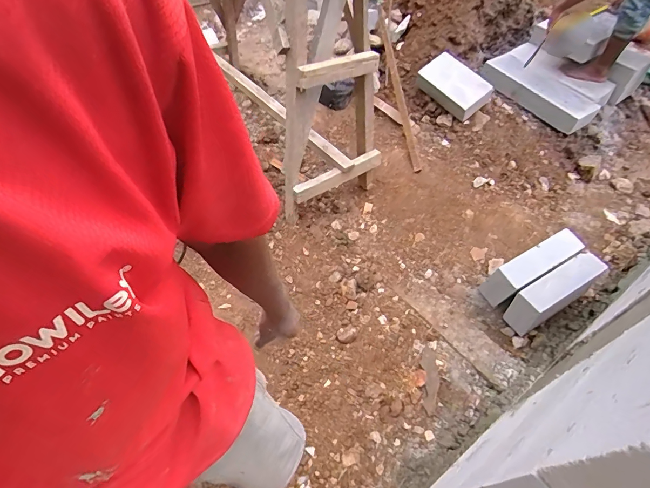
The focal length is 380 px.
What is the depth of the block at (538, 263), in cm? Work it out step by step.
Edges: (482, 296), (575, 235)
Physical size ≈ 43.8 cm
Size in the image = sqrt((575 - 482)^2 + (296 - 235)^2) = 111 px
Distance from the camera = focal length * physical size / size in the image = 380 * 43.8 / 111 = 149.9 cm
